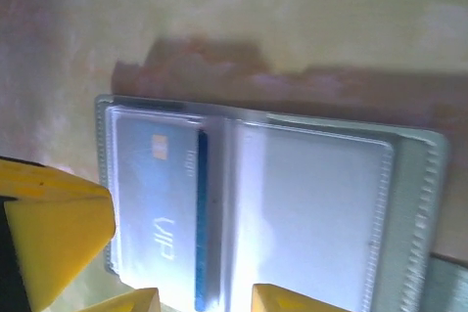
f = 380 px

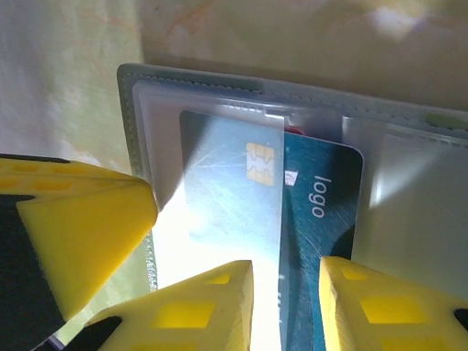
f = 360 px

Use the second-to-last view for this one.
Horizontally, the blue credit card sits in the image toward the left.
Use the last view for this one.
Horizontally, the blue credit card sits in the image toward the right.
